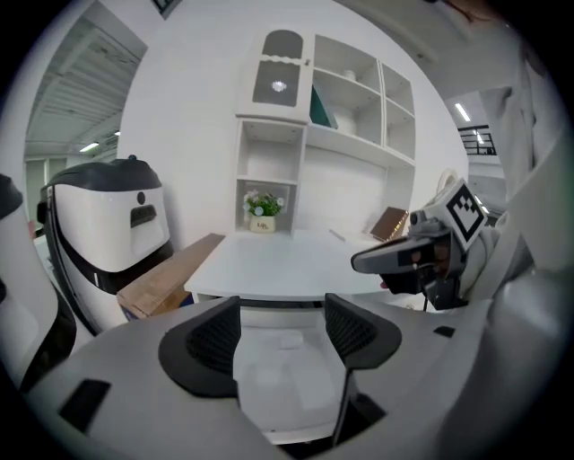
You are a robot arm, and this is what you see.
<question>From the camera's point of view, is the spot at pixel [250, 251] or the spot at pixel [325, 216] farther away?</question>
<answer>the spot at pixel [325, 216]</answer>
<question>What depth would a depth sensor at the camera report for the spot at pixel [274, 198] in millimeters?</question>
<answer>588mm</answer>
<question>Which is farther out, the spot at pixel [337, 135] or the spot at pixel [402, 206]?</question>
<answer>the spot at pixel [402, 206]</answer>
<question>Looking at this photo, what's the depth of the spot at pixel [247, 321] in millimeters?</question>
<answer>361mm</answer>
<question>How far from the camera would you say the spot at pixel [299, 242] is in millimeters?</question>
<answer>594mm</answer>
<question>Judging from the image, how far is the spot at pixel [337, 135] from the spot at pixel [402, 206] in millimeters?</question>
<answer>597mm</answer>
